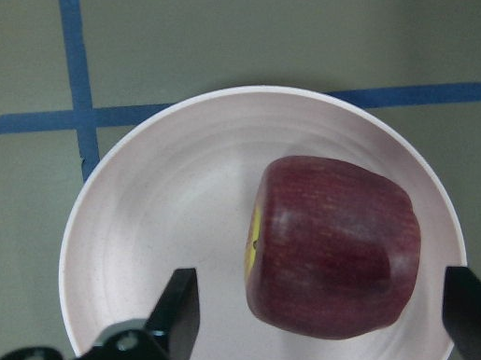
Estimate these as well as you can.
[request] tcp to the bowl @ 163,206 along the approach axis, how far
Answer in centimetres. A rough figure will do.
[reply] Approx. 7 cm
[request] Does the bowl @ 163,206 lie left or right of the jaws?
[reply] Left
